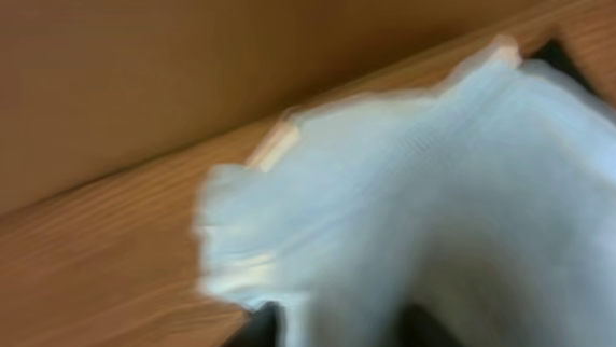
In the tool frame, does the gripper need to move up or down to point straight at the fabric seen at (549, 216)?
down
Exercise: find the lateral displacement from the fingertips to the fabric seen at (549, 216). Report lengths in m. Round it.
right by 0.13 m
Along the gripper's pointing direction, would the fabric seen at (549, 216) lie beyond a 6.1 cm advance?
yes
